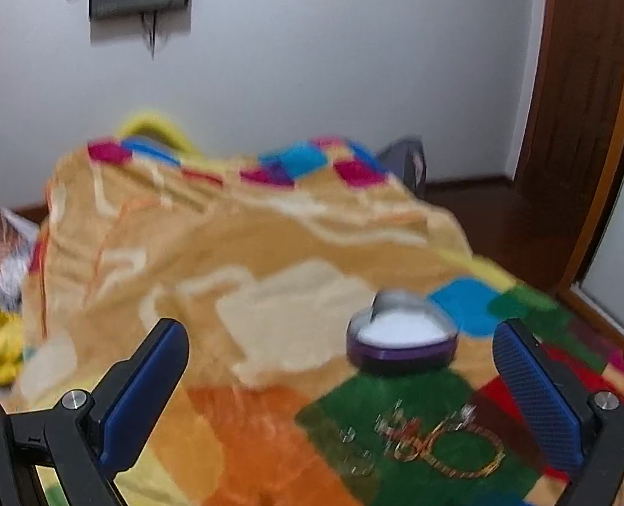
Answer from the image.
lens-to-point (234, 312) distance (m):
0.4
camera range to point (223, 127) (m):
1.4
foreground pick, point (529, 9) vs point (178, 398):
point (178, 398)
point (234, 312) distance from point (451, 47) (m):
1.8
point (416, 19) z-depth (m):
1.4
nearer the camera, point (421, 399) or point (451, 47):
point (421, 399)
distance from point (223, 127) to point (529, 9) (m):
1.9
